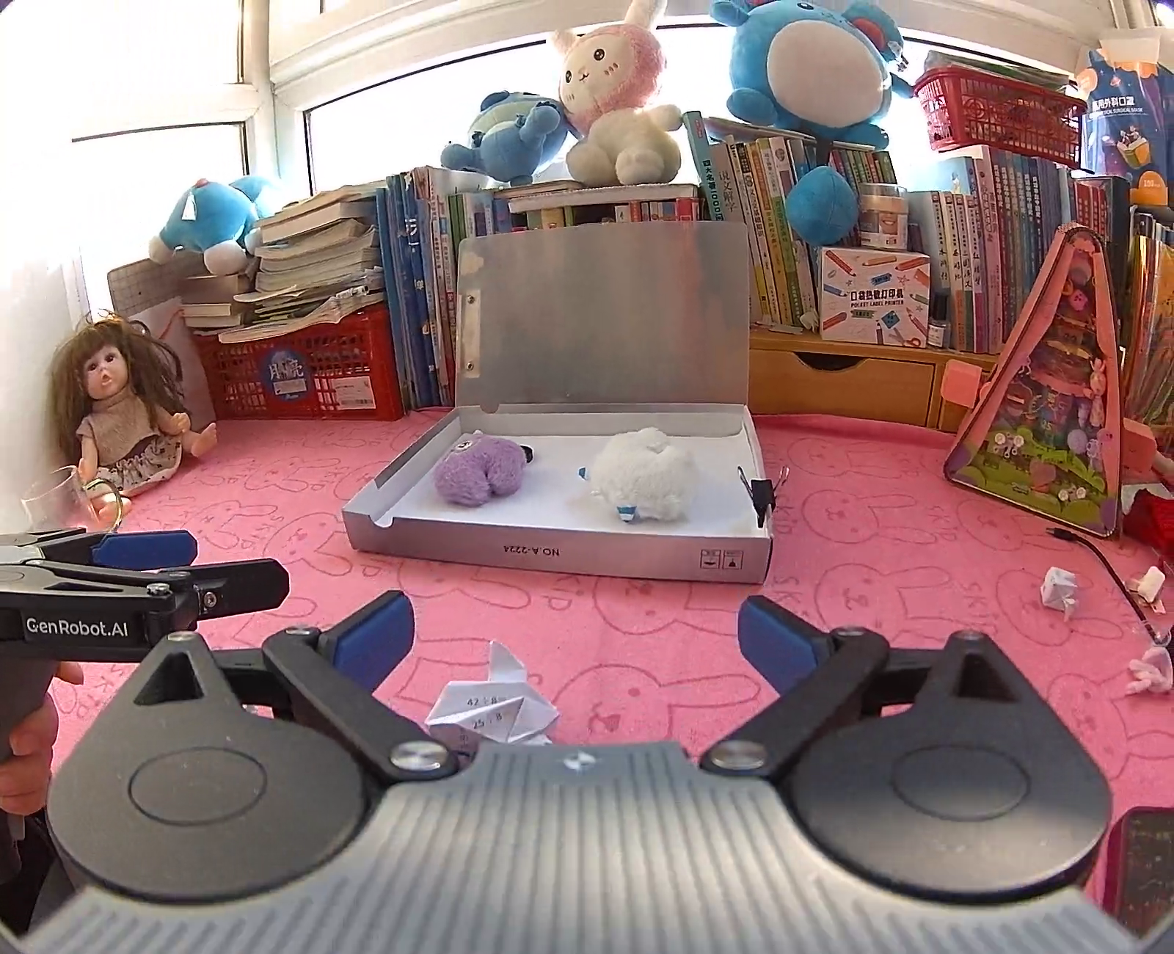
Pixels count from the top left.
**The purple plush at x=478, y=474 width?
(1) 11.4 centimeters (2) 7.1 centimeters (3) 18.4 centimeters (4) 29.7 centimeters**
2

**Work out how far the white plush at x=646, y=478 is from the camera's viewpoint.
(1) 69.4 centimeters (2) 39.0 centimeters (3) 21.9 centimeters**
2

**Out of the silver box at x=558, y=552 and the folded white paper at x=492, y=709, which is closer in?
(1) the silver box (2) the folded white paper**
2

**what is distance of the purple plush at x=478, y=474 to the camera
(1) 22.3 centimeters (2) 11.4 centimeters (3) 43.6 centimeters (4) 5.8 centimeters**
3

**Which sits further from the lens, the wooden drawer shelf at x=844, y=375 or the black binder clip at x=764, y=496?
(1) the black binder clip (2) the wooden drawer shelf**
2

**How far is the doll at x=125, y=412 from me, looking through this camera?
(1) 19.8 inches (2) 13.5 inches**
1

